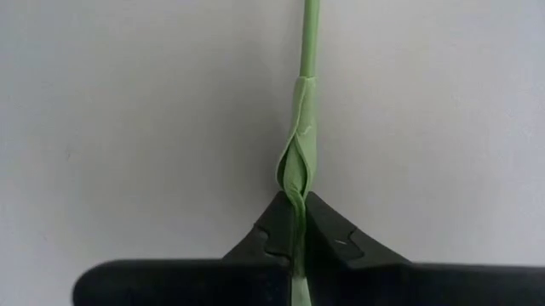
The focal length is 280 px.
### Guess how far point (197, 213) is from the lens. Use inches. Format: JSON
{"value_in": 4.3}

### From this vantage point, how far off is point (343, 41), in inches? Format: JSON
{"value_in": 3.5}

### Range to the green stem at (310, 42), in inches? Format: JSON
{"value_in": 3.5}

